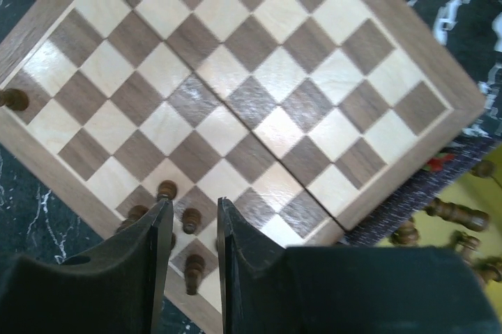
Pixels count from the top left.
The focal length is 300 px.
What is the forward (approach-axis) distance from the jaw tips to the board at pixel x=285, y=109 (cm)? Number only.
9.6

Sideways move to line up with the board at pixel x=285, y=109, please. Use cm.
6.6 right

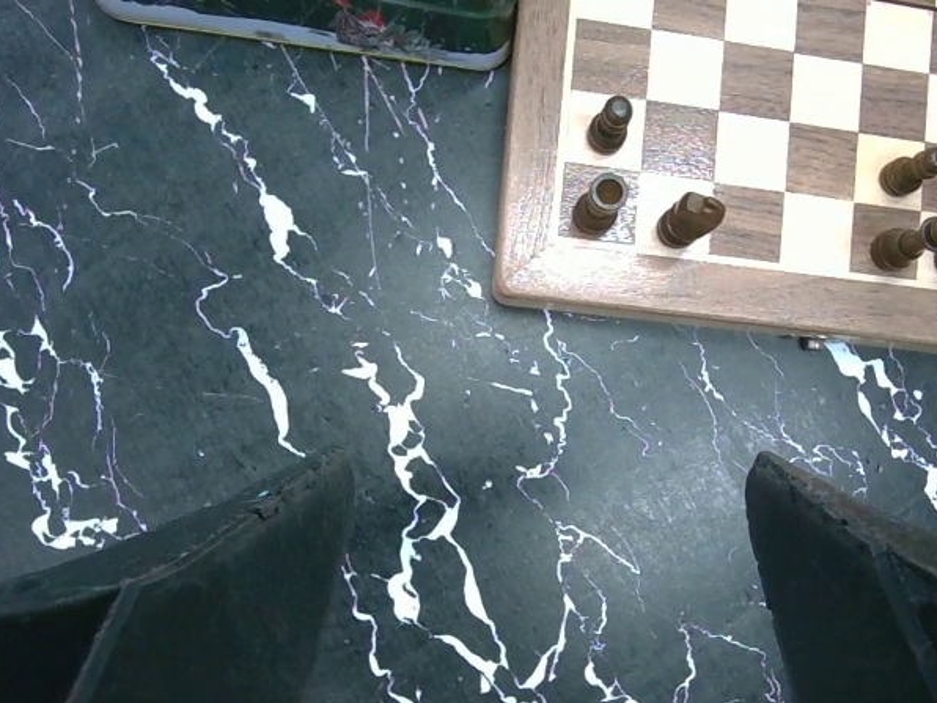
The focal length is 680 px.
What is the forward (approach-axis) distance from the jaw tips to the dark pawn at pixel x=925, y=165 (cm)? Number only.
15.1

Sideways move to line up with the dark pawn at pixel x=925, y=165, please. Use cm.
14.5 right

